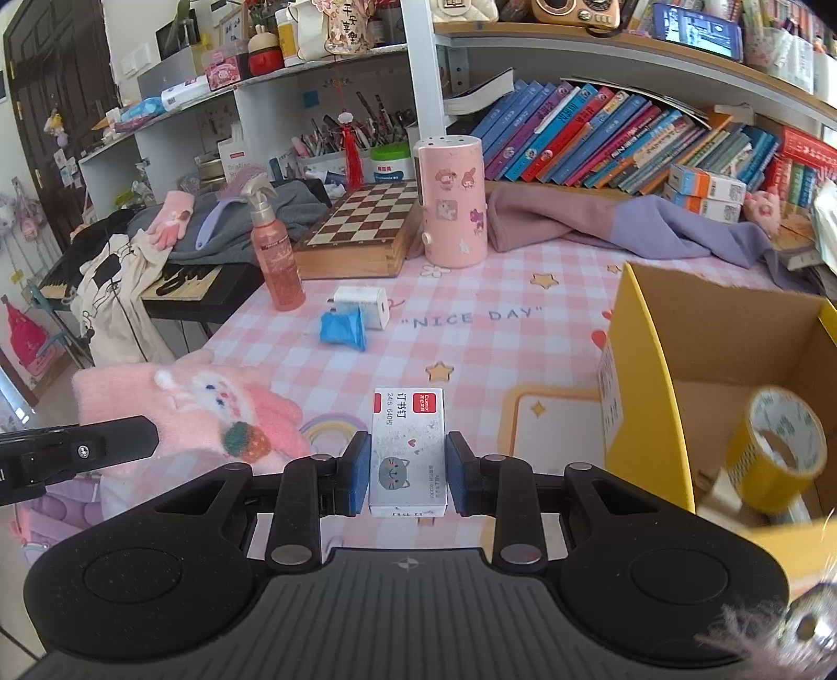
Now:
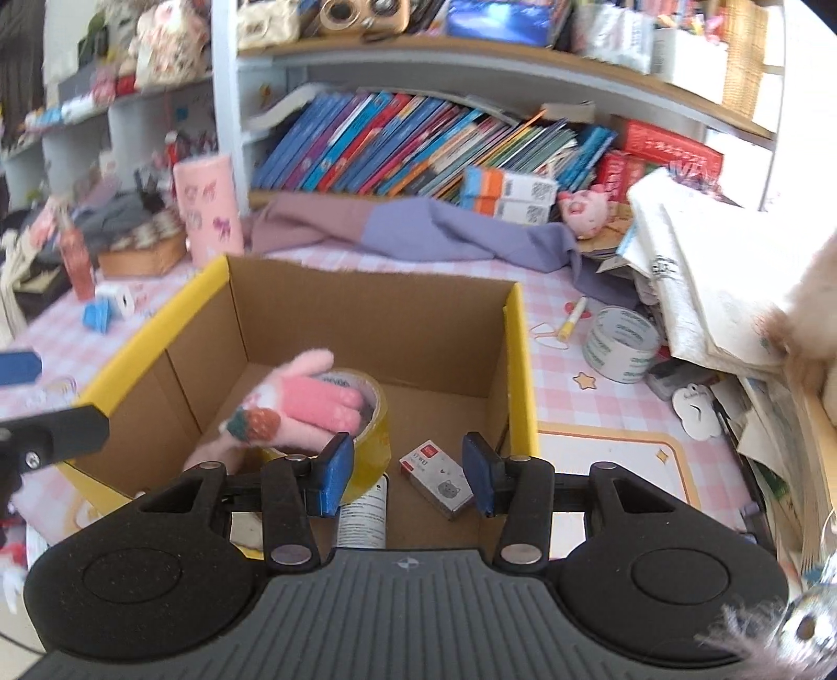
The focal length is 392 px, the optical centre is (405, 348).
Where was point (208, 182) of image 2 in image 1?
[467, 169]
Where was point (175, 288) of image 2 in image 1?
[431, 290]
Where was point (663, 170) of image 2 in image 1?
[831, 183]
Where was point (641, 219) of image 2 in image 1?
[827, 228]
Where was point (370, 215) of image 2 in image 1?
[615, 212]
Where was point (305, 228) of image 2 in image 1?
[549, 222]
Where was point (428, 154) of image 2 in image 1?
[634, 150]
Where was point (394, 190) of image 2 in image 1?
[600, 184]
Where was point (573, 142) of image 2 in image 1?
[749, 145]
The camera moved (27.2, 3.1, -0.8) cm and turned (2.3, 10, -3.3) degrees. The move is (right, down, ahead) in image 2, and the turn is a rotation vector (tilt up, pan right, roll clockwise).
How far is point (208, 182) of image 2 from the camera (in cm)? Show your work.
In image 1: (467, 169)
Lens distortion: too large to triangulate
Depth ~ 44.1 cm
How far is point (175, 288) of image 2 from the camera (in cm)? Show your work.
In image 1: (431, 290)
Lens distortion: too large to triangulate
Depth ~ 47.5 cm
